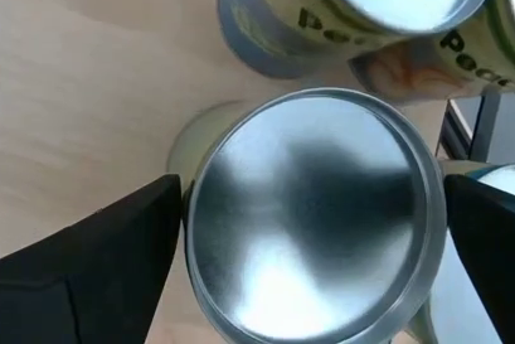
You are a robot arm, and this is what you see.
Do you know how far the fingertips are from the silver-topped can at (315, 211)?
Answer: 0.012 meters.
